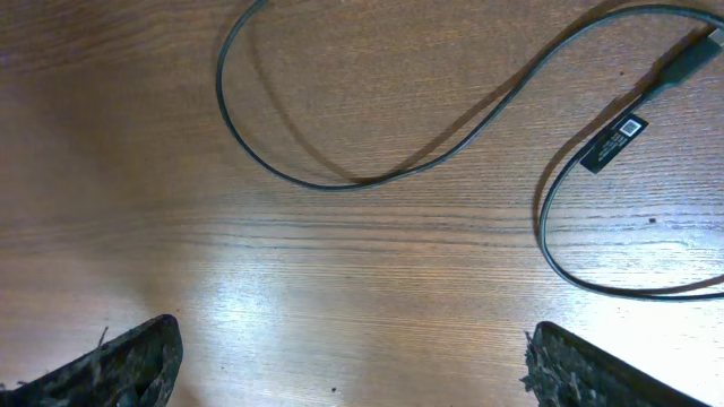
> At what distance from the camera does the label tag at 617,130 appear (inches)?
~8 inches
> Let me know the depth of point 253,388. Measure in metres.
~0.38 metres
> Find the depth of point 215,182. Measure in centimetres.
~30 centimetres
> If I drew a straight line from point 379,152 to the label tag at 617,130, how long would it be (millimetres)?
~139 millimetres
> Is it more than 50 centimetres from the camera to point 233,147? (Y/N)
N
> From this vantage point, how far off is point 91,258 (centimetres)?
~38 centimetres
